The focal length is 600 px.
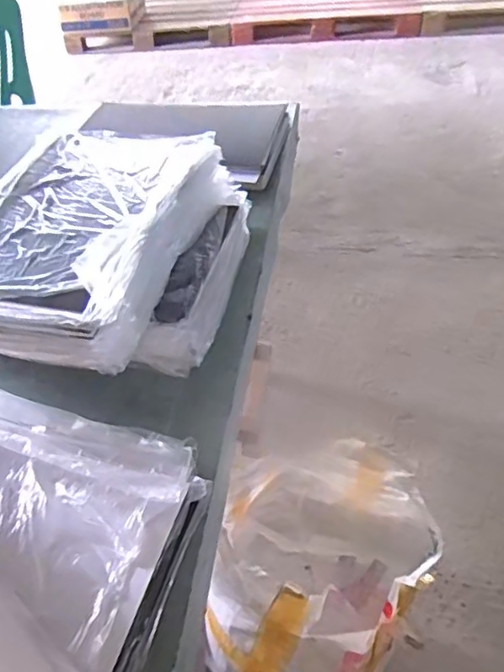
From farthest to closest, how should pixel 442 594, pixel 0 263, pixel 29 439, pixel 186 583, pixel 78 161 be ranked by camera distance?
pixel 442 594, pixel 78 161, pixel 0 263, pixel 29 439, pixel 186 583

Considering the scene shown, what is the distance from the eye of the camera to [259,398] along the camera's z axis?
1659 millimetres

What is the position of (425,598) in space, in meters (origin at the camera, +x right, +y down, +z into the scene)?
(0.380, 0.583, 1.392)

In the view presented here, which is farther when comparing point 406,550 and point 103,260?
point 406,550

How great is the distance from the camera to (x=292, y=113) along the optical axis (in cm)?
125.4

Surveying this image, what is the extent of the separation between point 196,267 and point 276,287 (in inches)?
55.98

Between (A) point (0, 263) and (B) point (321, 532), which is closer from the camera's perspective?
(A) point (0, 263)

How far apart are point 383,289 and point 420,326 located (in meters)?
0.224

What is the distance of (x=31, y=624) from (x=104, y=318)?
0.291m

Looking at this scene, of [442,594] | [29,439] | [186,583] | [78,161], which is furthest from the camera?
[442,594]

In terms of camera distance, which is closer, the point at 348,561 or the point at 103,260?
the point at 103,260

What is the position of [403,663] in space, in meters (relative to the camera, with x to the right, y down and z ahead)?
(0.305, 0.671, 1.276)

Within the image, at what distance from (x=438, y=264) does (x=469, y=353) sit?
0.463 m

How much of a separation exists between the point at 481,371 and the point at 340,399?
46.9cm

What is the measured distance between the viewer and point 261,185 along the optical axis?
1.023 metres

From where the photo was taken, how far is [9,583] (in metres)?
0.529

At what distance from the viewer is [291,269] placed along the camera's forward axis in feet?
7.367

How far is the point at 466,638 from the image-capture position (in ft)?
4.328

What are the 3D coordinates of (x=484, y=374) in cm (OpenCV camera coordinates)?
(70.1, 11.7, 192.8)

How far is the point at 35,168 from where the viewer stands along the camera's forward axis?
0.872 metres

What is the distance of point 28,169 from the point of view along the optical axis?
2.877ft

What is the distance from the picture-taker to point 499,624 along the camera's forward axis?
4.396 ft

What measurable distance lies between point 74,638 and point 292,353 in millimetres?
1468
